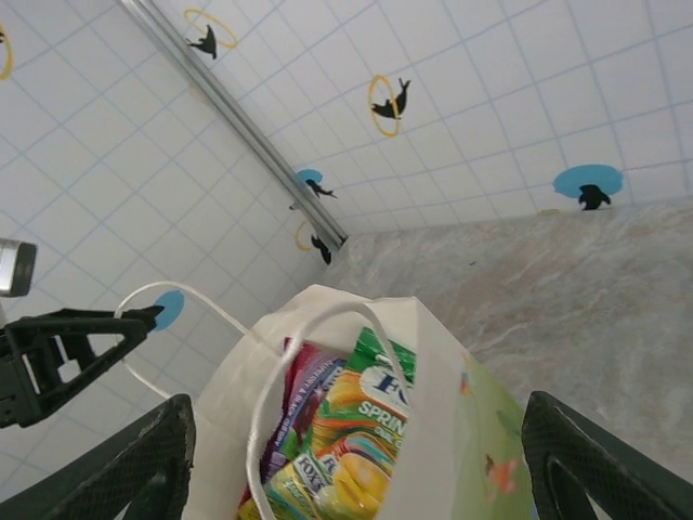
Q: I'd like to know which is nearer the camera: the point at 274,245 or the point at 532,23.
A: the point at 532,23
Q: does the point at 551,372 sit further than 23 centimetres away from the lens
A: yes
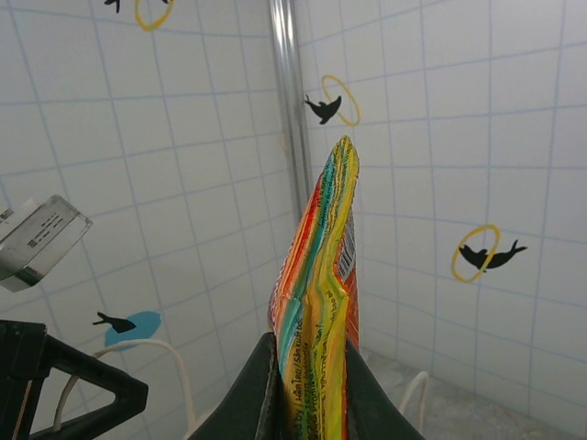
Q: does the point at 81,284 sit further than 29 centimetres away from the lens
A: yes
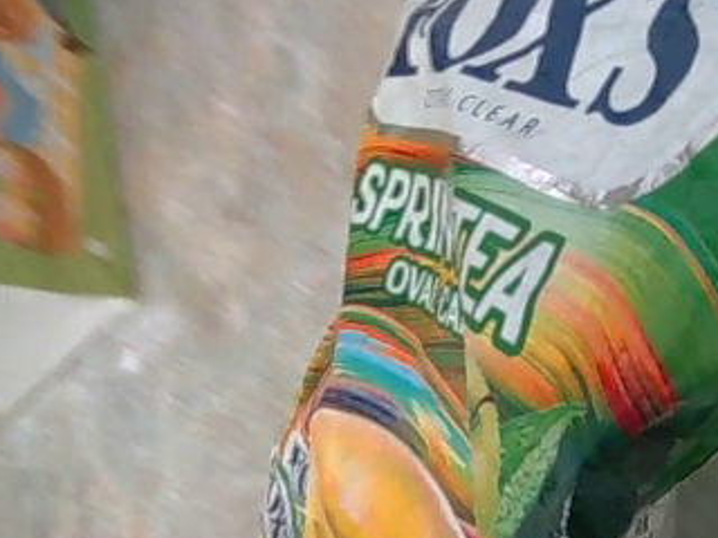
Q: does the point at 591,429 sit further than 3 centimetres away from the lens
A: yes
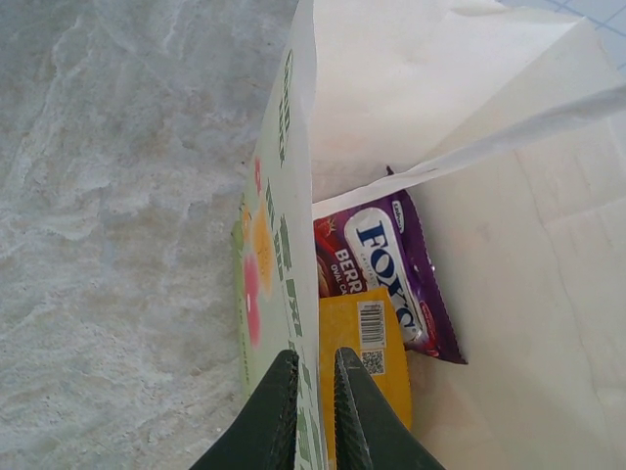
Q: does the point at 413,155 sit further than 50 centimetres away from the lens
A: no
